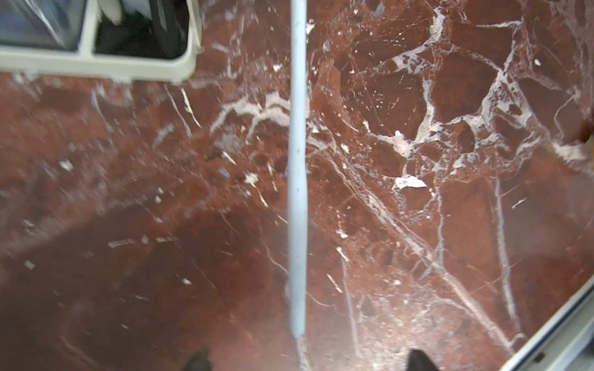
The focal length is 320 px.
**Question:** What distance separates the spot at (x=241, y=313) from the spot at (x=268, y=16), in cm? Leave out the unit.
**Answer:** 23

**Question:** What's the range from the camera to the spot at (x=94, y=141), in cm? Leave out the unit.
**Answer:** 24

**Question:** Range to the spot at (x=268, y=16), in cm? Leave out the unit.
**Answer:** 29

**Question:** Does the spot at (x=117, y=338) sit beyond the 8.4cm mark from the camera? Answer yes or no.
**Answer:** yes

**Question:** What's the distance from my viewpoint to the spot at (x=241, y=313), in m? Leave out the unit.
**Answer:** 0.22

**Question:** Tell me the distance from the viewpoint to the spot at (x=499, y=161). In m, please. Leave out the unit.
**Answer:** 0.29

